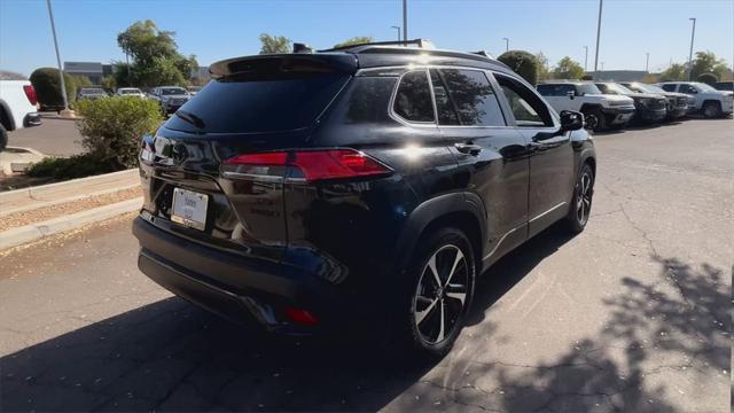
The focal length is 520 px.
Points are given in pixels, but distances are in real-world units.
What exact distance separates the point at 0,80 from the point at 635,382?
10451 millimetres

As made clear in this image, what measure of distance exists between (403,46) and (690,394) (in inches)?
100

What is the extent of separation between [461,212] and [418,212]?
0.52 m

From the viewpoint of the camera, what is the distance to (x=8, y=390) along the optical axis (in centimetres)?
285

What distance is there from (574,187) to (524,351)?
2.42 metres

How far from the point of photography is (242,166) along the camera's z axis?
2.46 m

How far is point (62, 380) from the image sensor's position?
2.93m

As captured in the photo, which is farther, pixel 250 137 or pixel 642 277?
pixel 642 277

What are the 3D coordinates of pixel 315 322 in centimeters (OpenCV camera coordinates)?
(-24, 55, 248)

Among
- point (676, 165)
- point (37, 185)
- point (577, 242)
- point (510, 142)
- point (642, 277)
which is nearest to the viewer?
point (510, 142)

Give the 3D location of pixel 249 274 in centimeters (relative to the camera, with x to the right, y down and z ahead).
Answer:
(-56, 33, 249)

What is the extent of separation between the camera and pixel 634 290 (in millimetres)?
4059

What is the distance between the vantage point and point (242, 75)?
305 centimetres

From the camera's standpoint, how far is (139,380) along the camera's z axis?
2.91 meters

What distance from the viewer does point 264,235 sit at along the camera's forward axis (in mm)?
2486

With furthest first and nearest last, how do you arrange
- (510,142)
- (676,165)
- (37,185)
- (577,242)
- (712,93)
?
(712,93)
(676,165)
(37,185)
(577,242)
(510,142)

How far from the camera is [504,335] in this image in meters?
3.39

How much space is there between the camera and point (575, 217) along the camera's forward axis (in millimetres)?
5316

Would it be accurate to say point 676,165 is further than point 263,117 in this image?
Yes

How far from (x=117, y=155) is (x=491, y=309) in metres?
6.65

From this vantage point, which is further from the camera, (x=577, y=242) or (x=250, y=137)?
(x=577, y=242)

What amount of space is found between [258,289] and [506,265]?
9.22ft

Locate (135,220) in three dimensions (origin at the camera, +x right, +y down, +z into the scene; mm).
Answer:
(-1488, 92, 3357)
